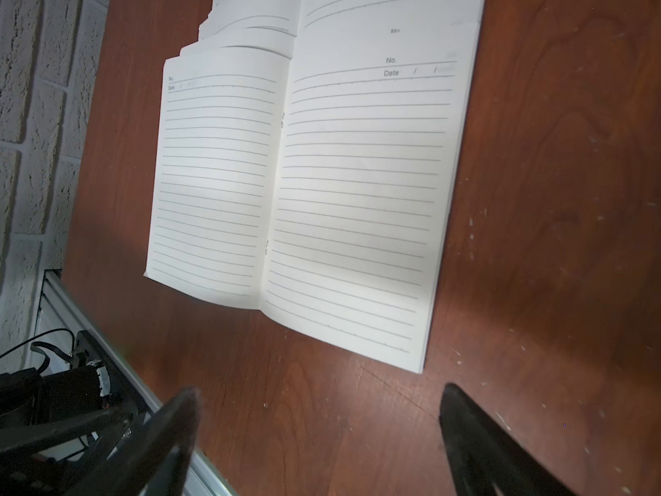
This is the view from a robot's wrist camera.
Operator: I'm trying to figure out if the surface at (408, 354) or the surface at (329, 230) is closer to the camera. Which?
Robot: surface at (408, 354)
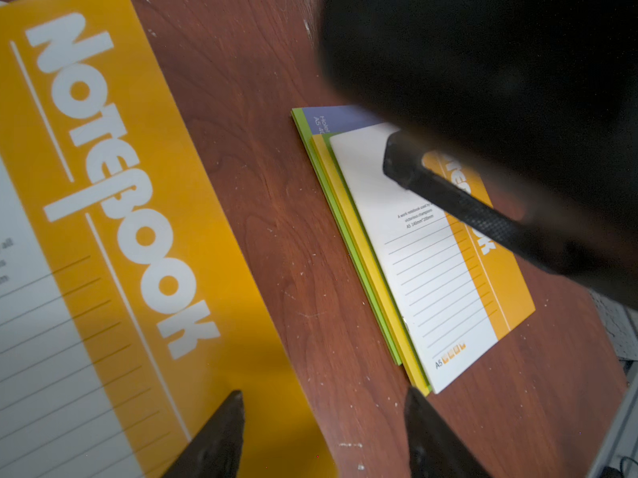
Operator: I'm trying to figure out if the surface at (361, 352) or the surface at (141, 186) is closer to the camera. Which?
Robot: surface at (141, 186)
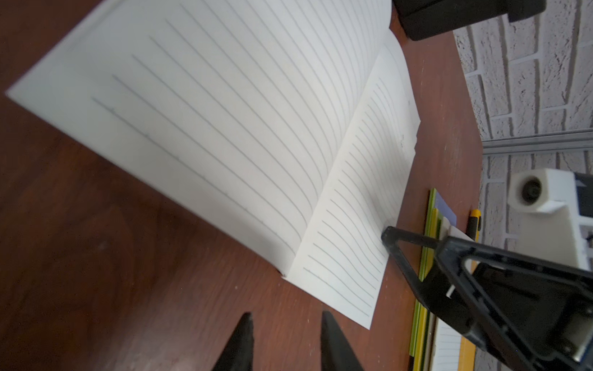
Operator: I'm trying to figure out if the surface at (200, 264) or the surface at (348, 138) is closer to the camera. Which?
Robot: surface at (200, 264)
